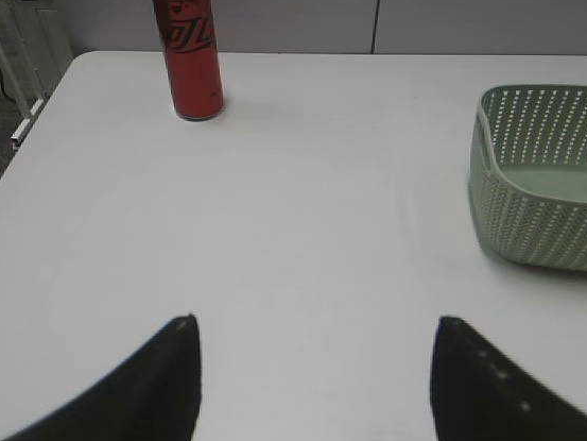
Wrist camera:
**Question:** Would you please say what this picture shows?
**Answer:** A mostly empty white tabletop is seen from a gripper's camera, with a red can near the back and part of a green basket on the right.

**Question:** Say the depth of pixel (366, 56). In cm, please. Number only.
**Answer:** 67.1

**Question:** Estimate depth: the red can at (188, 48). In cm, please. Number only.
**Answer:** 51.2

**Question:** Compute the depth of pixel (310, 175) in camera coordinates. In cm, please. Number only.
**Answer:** 51.0

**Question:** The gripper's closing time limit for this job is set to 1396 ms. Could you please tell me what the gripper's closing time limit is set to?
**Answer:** 1396 ms

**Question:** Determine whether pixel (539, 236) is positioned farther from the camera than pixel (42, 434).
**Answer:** yes

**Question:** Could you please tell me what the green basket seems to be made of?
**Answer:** Plastic, by the look of it

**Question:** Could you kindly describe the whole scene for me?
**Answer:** A white surface fills most of the view, with a red can with dark lettering standing towards the back left and a grey-green perforated basket partly cut off at the right edge. Two dark, blurry gripper fingers reach in from the bottom of the photo. The middle of the surface is clear.

